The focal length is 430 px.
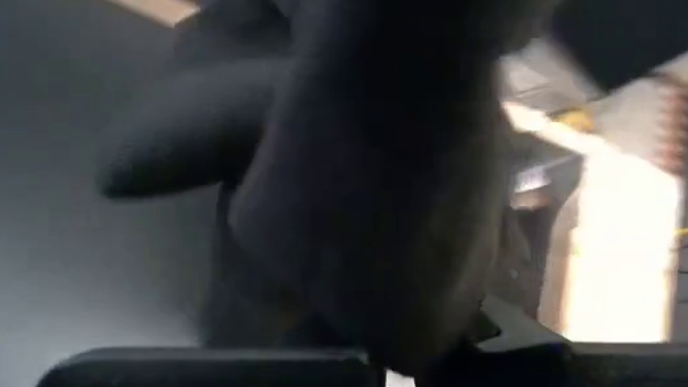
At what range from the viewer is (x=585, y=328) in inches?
12.84

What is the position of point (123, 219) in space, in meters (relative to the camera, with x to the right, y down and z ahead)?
(-0.128, 0.015, 0.252)

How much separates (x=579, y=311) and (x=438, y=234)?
1.080 ft

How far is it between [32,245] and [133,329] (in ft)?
0.233

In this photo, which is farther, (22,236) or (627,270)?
(627,270)

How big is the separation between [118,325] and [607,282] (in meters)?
0.360

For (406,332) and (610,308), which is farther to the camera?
(610,308)

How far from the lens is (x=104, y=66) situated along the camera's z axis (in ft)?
0.870

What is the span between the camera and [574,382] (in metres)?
0.036

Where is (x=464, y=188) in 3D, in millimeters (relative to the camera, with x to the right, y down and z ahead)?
(17, -1, 60)

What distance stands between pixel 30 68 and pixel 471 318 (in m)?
0.292

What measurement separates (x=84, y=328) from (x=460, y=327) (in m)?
0.242

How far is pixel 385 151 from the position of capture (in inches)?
2.40

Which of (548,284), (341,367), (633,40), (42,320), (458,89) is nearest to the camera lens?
(341,367)

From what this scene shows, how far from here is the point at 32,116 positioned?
249mm

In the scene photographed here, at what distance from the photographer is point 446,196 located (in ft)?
0.199

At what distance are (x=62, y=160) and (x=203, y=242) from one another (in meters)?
0.092

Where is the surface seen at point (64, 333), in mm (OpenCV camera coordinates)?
(-151, 76, 234)

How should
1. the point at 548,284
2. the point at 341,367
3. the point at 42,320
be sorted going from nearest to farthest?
the point at 341,367 < the point at 42,320 < the point at 548,284

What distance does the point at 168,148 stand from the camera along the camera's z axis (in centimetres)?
8.8

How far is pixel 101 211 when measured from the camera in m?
0.250

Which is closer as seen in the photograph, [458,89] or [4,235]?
[458,89]

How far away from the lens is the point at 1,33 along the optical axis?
25.3cm
